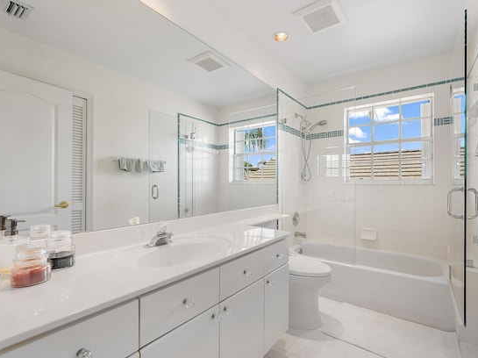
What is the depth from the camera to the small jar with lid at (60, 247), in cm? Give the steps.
Edges: (60, 230), (60, 269)
Physical span across the line of sight ≈ 15.2 cm
Span in pixels = 269 − 230 = 39 px
Focal length ≈ 240 px
Distance = focal length × physical span / span in pixels = 240 × 15.2 / 39 = 93.5 cm
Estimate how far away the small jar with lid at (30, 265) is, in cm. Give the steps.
Edges: (11, 271), (51, 271)
Physical span across the line of sight ≈ 13.1 cm
Span in pixels = 51 − 11 = 40 px
Distance = focal length × physical span / span in pixels = 240 × 13.1 / 40 = 78.6 cm
